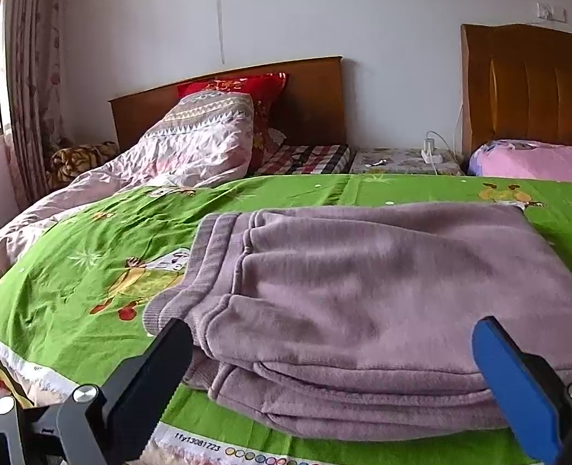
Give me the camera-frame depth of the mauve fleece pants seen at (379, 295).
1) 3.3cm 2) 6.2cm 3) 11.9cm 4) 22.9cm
4)
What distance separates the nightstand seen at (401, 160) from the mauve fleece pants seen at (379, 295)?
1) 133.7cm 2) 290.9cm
1)
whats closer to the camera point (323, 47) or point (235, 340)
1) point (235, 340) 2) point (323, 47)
1)
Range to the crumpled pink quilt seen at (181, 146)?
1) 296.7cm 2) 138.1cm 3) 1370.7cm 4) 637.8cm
2)
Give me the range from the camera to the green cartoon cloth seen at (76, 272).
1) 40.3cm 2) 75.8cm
1)
